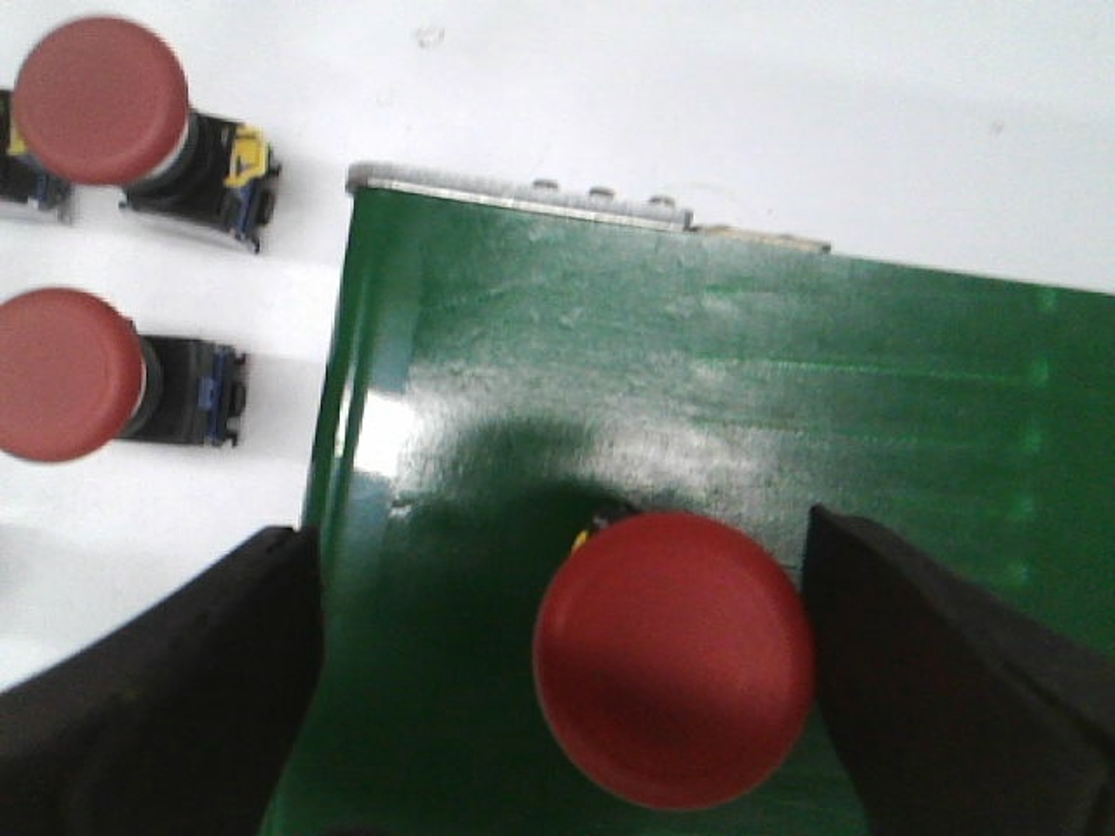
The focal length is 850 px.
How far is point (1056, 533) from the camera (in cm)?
19.4
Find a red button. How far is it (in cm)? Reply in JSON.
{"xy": [675, 643], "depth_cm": 11.2}
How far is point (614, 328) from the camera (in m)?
0.195
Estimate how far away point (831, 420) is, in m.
0.195
